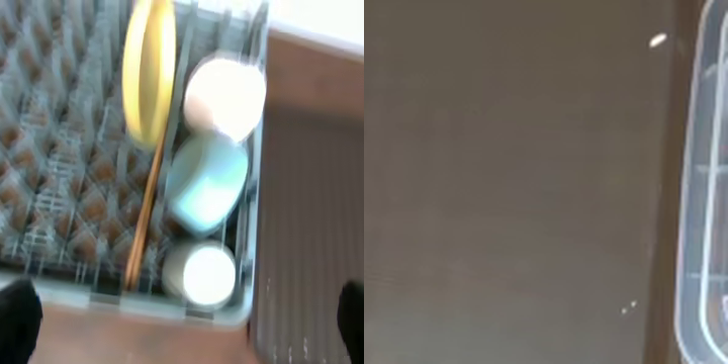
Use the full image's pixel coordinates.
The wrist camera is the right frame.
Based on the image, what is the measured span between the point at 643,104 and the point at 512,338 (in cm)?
11.7

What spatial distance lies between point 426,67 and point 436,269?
3.85 inches

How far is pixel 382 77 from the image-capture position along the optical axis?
38.6cm

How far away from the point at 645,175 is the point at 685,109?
1.30 inches

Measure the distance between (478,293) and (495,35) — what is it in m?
0.12

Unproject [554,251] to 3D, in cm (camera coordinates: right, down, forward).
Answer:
(0.2, 3.1, 35.6)

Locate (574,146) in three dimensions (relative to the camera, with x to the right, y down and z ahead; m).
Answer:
(0.011, -0.015, 0.365)

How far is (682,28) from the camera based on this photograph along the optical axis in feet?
1.21

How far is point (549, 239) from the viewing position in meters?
0.36

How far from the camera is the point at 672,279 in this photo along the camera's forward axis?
0.35 metres

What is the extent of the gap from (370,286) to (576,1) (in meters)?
0.16

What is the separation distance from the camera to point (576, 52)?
1.230 feet

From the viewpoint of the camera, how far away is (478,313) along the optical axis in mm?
355

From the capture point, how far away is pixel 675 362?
0.34 meters

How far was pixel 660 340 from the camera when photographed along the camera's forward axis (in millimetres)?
341

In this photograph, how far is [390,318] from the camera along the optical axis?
0.36 metres

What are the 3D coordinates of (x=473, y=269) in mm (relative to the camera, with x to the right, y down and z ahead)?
(-33, 39, 359)

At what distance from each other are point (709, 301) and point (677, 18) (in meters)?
0.12
